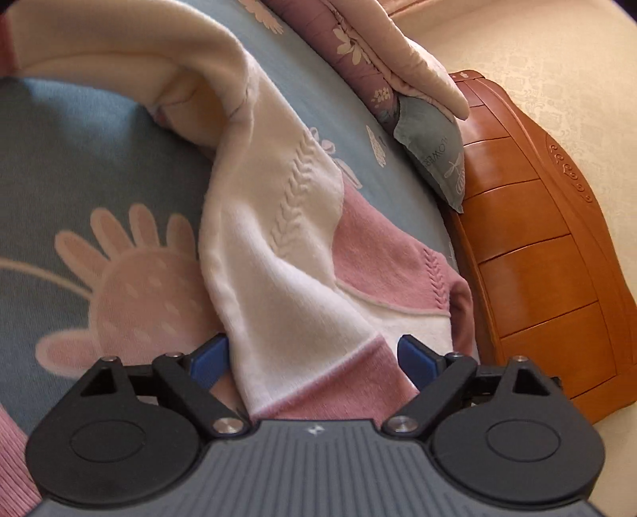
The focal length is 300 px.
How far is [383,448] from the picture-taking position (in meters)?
0.053

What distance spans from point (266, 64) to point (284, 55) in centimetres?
11.5

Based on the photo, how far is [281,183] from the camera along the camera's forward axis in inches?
7.27

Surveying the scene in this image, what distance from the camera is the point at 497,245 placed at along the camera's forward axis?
857 millimetres

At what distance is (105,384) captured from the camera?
0.244ft

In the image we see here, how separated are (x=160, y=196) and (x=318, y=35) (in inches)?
26.60

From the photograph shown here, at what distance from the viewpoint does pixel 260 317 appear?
135 mm

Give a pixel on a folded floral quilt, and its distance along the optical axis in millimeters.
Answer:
[358, 44], 623 millimeters

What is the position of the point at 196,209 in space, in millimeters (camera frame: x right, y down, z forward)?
(-74, -37, 172)

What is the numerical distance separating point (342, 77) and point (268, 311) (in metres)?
0.763

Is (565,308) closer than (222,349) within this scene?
No

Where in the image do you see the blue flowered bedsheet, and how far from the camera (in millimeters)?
(72, 159), 106 millimeters

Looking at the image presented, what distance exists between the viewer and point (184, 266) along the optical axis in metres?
0.151

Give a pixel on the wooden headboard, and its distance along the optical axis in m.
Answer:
(537, 247), 0.779 m

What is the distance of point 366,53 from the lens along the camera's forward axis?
2.120ft

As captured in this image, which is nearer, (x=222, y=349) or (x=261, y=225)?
(x=222, y=349)

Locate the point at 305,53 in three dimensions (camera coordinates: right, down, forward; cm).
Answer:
(-2.0, -46.2, 51.5)

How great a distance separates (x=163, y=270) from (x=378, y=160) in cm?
52.1

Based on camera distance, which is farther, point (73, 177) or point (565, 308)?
point (565, 308)

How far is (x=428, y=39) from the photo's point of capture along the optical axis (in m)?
1.640

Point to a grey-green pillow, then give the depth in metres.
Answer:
(434,151), 0.776 metres
